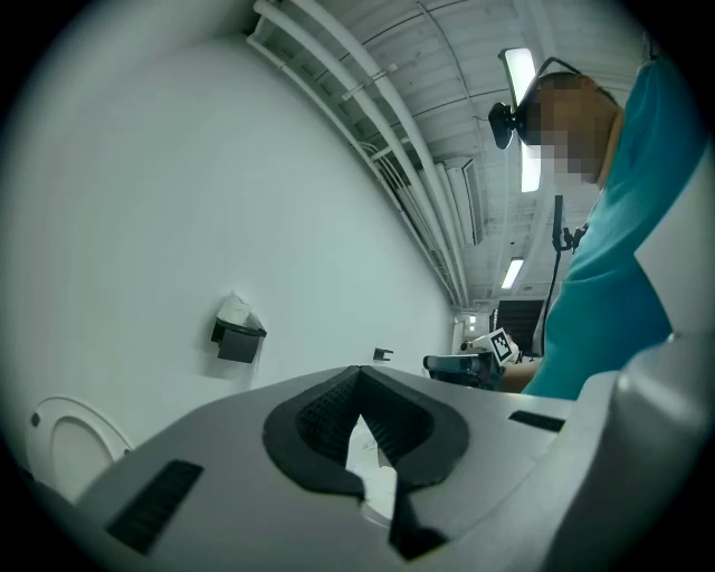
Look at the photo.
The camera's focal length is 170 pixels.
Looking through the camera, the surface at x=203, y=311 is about 48.0 cm away.
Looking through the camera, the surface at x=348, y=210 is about 112.4 cm away.
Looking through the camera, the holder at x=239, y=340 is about 49.6 cm away.
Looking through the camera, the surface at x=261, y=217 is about 66.1 cm away.
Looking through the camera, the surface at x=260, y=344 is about 64.5 cm away.
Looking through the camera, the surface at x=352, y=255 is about 115.0 cm away.
